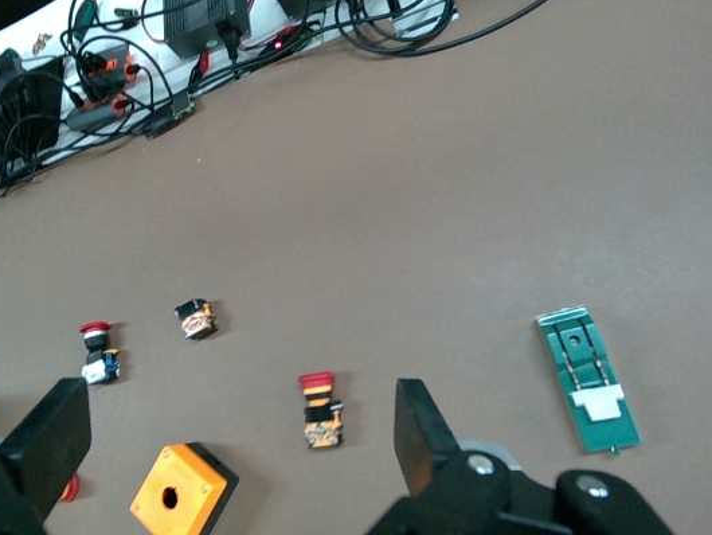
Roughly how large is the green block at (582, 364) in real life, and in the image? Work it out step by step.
Physical size ≈ 12.4 cm
Endpoints: (562, 310), (615, 452)
Size in the image = √((615 - 562)² + (452 - 310)²) = 152 px
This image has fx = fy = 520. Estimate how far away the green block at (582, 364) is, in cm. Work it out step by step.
Depth = focal length · physical size / size in the image = 520 · 12.4 / 152 = 42.4 cm
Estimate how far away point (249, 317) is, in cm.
63.6
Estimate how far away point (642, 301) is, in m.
0.481
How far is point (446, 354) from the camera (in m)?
0.535
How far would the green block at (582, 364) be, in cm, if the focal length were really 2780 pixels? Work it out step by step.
Depth = focal length · physical size / size in the image = 2780 · 12.4 / 152 = 226.8 cm
